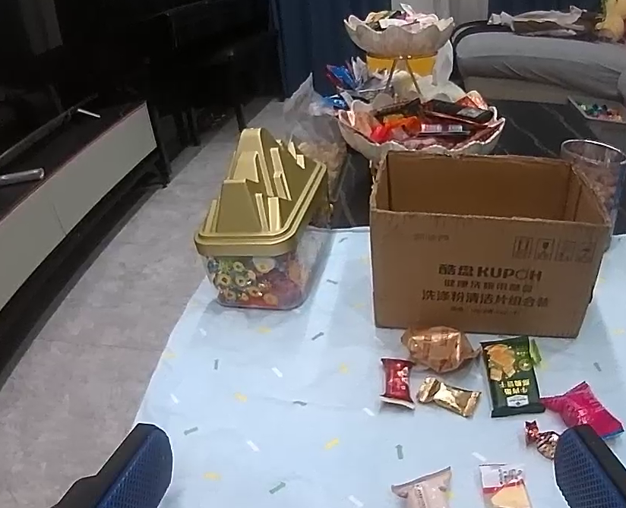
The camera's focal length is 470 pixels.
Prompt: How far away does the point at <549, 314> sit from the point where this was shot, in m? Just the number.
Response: 0.45

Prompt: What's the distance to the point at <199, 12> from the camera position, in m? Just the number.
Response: 1.84

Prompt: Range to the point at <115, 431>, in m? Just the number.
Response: 0.96

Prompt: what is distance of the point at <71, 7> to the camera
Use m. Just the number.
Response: 1.57

